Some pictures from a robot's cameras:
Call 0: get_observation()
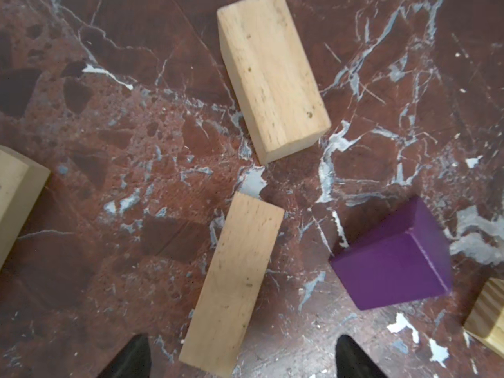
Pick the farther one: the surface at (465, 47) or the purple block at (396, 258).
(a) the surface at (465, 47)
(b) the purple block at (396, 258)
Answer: a
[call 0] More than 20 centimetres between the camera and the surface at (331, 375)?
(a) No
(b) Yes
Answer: a
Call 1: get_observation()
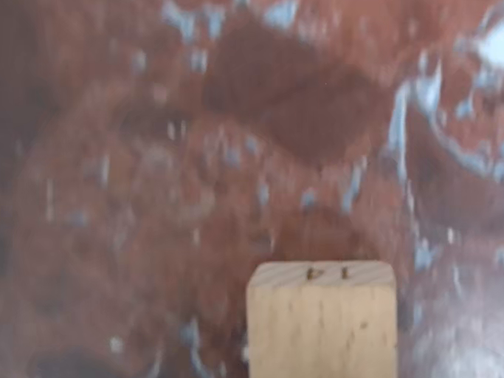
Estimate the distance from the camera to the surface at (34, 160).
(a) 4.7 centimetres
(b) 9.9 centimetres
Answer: b
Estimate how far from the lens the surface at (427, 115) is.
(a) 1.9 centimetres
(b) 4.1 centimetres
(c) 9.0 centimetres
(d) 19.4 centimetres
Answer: c
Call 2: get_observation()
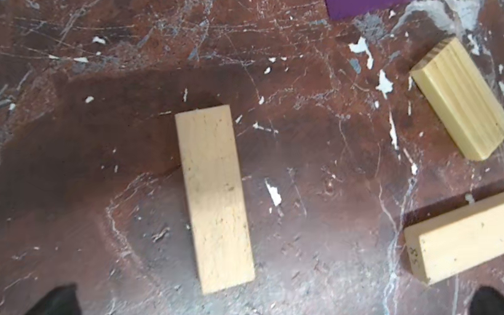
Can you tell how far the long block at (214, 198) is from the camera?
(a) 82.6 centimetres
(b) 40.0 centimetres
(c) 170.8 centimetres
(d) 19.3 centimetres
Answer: d
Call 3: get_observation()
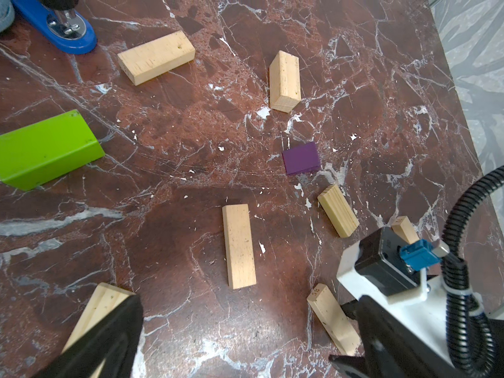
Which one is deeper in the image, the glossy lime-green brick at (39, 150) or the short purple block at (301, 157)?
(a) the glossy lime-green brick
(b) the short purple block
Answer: b
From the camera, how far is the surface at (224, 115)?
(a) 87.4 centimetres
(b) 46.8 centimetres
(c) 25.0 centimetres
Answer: c
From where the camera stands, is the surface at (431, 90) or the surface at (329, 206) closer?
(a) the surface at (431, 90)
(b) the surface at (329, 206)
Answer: b
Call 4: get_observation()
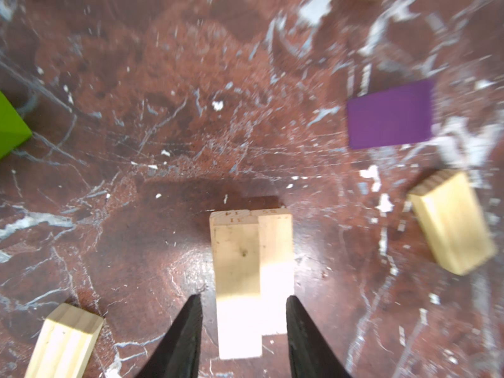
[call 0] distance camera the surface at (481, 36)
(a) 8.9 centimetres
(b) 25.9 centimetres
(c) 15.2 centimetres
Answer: c
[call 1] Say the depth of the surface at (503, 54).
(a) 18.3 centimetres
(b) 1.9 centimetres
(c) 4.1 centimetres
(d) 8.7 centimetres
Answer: d
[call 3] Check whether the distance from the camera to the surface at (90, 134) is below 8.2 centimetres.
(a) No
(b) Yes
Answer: a
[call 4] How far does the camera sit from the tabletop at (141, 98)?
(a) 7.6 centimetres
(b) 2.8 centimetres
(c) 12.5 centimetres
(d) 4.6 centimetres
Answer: c
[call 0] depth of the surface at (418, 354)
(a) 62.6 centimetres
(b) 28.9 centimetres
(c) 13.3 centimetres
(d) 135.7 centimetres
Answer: c
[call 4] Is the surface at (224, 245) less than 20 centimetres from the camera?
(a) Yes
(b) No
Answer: a
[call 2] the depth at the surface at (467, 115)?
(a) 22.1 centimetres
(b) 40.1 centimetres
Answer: a
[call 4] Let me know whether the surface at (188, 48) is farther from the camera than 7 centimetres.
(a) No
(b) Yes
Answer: b
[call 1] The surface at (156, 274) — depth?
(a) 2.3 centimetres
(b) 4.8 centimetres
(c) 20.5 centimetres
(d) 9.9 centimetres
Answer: d
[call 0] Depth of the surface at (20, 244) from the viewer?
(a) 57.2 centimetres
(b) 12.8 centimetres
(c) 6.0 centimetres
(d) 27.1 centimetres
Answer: b
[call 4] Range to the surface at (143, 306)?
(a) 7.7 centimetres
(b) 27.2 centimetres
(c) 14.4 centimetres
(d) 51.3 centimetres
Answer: c
